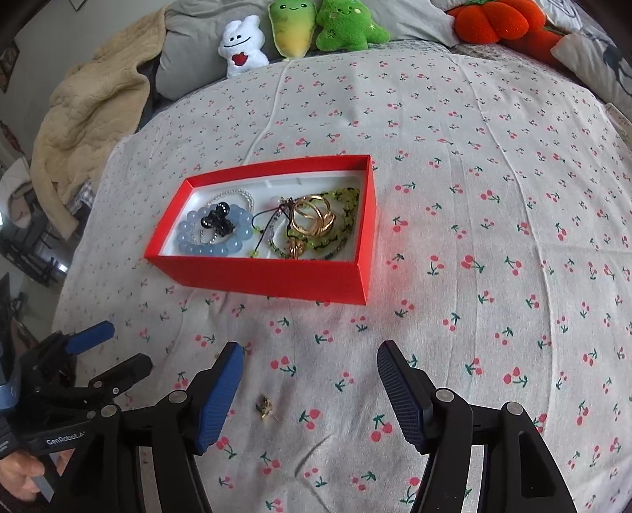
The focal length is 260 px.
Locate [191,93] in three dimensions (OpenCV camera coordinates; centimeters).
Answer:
(-39.0, -53.6, 63.2)

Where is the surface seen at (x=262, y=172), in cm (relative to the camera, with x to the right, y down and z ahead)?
(-4.4, -7.1, 20.4)

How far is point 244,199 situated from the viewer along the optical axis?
20.7cm

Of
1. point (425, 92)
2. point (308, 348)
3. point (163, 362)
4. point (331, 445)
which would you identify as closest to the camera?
point (331, 445)

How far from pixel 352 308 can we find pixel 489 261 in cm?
10.8

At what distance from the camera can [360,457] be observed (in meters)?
0.113

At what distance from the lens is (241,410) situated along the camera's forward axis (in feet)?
0.492

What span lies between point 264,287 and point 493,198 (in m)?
0.206

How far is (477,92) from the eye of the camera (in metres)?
0.253

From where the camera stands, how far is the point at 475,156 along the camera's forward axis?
20.9 cm

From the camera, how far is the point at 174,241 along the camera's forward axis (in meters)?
0.201

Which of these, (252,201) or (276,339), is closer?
(276,339)

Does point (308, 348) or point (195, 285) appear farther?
point (195, 285)

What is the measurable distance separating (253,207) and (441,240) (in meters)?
0.149

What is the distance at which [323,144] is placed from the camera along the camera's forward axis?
0.258 meters

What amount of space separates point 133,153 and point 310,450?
0.677 meters

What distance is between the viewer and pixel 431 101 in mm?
270

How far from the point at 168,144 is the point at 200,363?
43.4 centimetres

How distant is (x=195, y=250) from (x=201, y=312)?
2.14 inches

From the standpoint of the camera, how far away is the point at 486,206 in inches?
7.17

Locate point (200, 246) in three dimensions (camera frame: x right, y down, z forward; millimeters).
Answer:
(-91, -9, 188)

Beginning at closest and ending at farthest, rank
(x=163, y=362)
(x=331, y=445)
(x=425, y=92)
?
1. (x=331, y=445)
2. (x=163, y=362)
3. (x=425, y=92)
